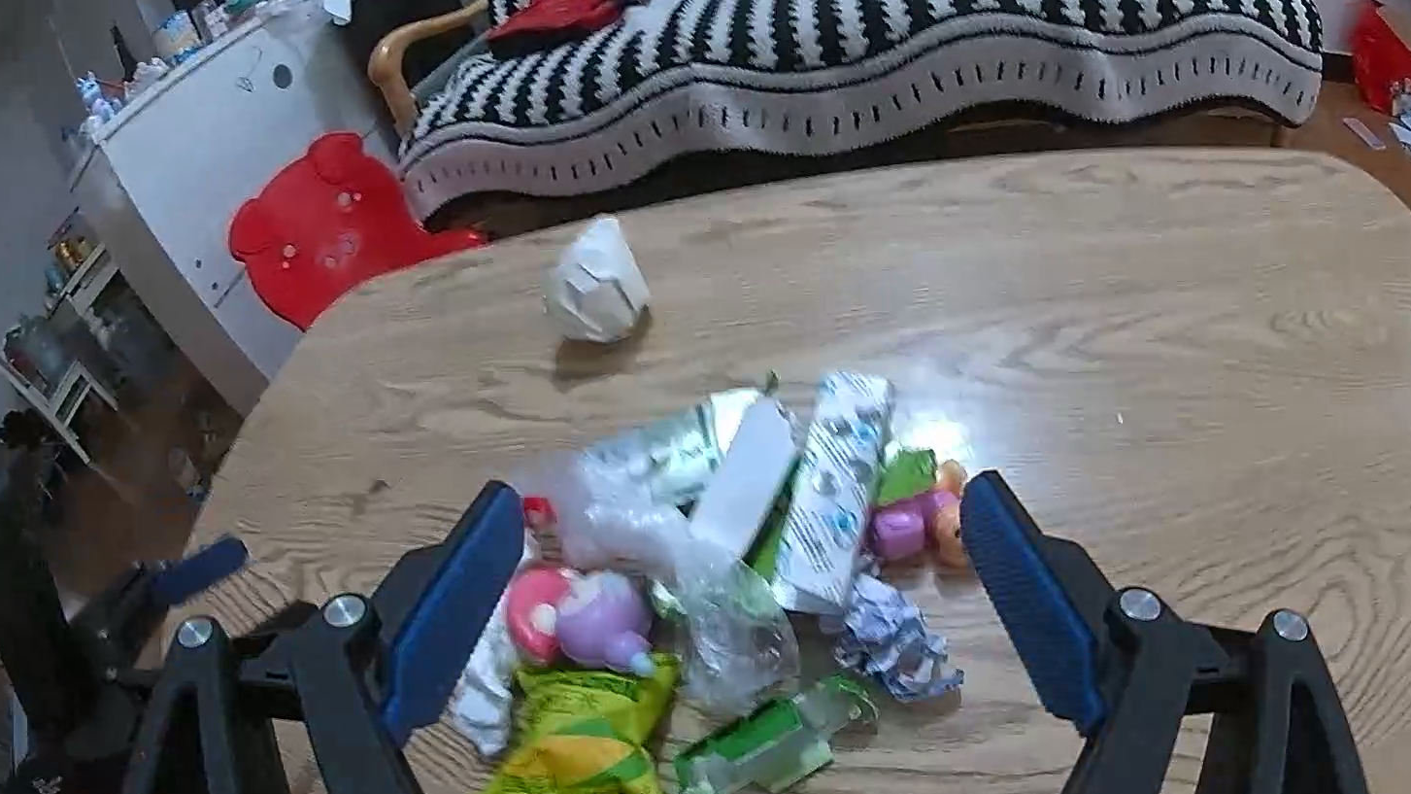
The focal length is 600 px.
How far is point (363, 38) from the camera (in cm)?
118.7
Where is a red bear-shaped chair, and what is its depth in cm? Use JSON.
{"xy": [326, 224], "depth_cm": 85.2}
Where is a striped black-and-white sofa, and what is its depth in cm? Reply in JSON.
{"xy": [838, 31], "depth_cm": 72.7}
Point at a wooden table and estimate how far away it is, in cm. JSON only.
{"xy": [1130, 350], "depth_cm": 28.2}
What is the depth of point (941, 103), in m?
0.75
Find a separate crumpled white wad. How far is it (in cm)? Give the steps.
Position in the image: (599, 282)
Endpoints: (571, 240), (617, 342)
Size in the image = sqrt((617 - 571)^2 + (342 - 240)^2) = 112 px
True size ≈ 7.3 cm
Distance from the camera = focal length * true size / size in the image = 600 * 7.3 / 112 = 39.1 cm
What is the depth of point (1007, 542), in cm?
9.2
